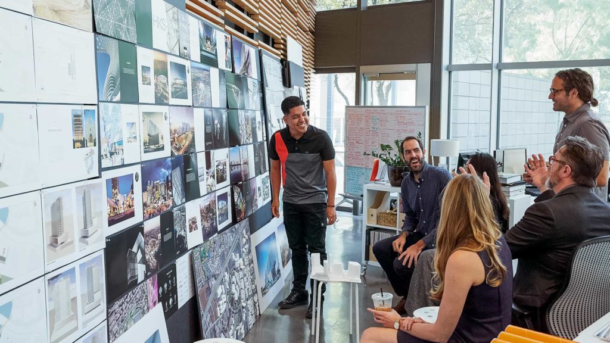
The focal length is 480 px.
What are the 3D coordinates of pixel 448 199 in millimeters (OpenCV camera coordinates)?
(656, 129, 2193)

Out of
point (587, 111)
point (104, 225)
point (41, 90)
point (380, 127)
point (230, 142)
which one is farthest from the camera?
point (380, 127)

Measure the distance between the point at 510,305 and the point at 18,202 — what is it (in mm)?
2108

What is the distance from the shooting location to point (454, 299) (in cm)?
206

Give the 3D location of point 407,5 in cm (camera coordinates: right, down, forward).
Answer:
(169, -274, 792)

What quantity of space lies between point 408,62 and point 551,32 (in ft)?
7.10

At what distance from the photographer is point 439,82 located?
25.8 feet

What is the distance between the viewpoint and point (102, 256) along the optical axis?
7.67 ft

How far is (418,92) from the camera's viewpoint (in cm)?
801

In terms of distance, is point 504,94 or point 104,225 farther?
point 504,94

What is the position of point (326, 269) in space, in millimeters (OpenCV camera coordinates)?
(164, 761, 3736)

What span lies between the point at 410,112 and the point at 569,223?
5.18 m

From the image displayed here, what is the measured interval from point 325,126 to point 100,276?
22.7ft

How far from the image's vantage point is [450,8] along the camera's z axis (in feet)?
26.1

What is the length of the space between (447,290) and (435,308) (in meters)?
0.63

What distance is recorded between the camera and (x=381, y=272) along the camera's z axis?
5.61 metres

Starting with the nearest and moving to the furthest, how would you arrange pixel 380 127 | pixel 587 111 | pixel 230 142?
1. pixel 587 111
2. pixel 230 142
3. pixel 380 127

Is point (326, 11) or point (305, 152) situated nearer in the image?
point (305, 152)

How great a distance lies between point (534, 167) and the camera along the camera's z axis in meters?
3.12

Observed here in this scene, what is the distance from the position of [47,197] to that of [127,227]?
63 centimetres

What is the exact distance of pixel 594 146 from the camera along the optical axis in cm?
248

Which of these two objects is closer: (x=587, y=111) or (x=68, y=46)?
(x=68, y=46)

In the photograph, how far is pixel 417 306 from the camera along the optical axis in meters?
3.66
